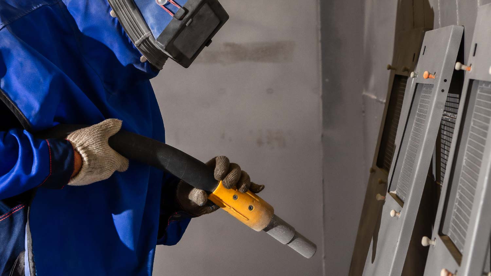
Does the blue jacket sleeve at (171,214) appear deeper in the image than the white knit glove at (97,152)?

yes

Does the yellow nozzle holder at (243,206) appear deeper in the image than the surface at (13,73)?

yes

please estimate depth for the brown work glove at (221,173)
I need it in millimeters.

964 millimeters

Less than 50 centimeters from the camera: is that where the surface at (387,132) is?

no

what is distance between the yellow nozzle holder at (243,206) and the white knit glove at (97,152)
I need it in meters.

0.286 meters

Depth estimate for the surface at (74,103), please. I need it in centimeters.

91.9 centimeters

